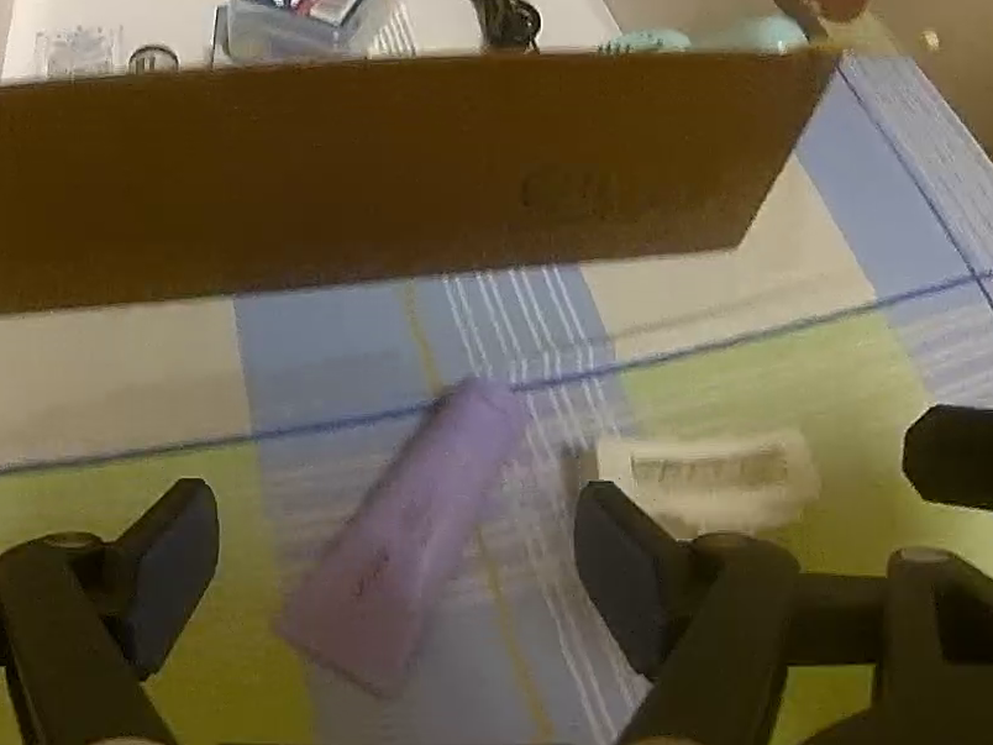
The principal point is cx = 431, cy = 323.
Query: What would the coordinates of the lilac tube be in the camera's reference frame (x forward, y right, z down), in mm?
Result: [283, -14, 109]
